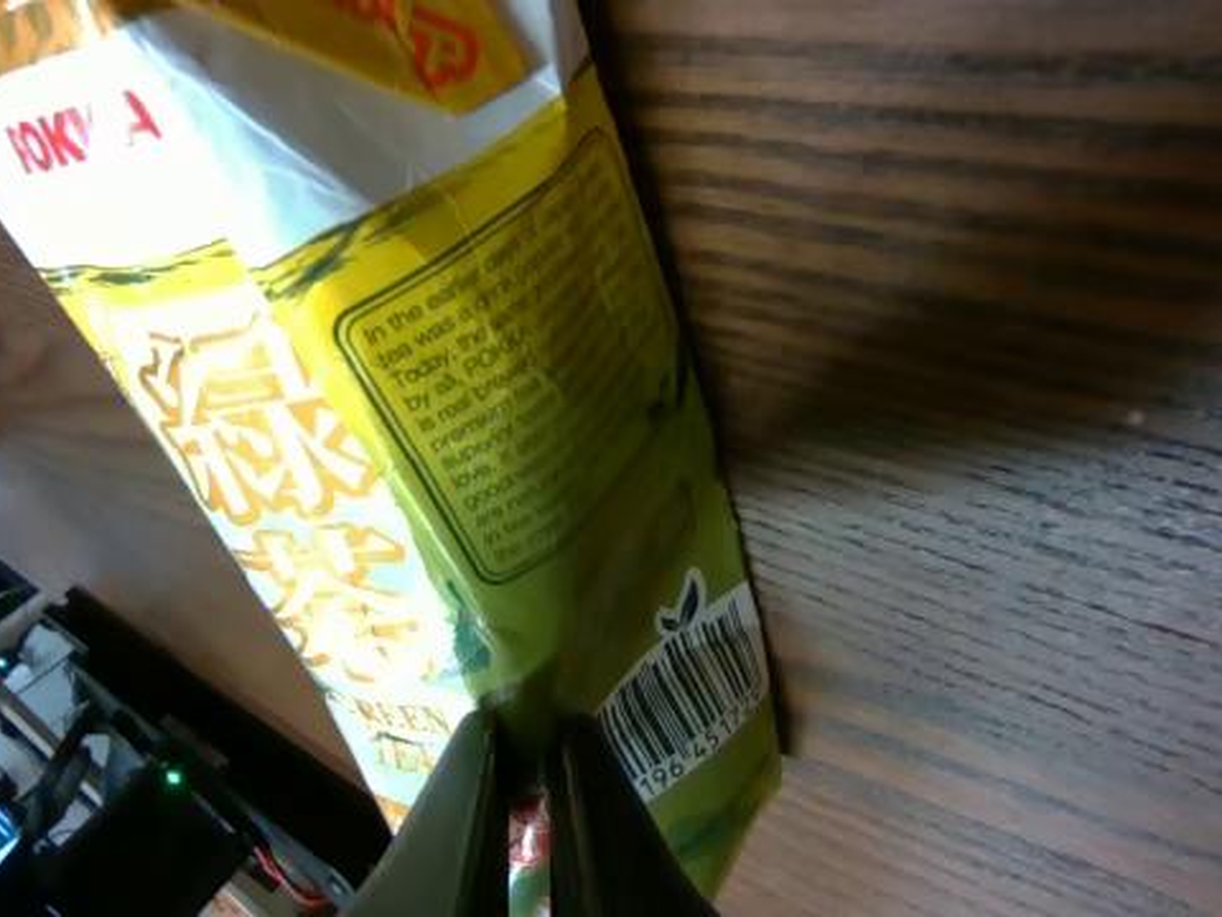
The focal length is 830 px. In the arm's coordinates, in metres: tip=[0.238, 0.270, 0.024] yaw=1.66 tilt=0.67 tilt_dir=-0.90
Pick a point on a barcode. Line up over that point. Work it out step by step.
Barcode: pixel (703, 689)
Going straight down, the gripper lands at: (527, 758)
Offset right in the picture ~ 0.012 m
Offset up in the picture ~ -0.006 m, after correcting for the viewing angle (in raw pixels, the point is above the landing spot)
Picture right, in the arm's axes = (cos(yaw), sin(yaw)) = (cos(1.66), sin(1.66)) = (-0.089, 0.996)
Picture up, in the arm's axes = (-sin(yaw), cos(yaw)) = (-0.996, -0.089)
Move = offset right * picture right + offset up * picture up = 0.012 * (-0.089, 0.996) + (-0.006) * (-0.996, -0.089) = (0.005, 0.012) m
Goal = tip + move = (0.238, 0.270) + (0.005, 0.012) = (0.243, 0.282) m
Distance to move = sqrt(0.005**2 + 0.012**2) = 0.013 m
Already lined up (within 0.02 m)? 0.013 < 0.02, so yes
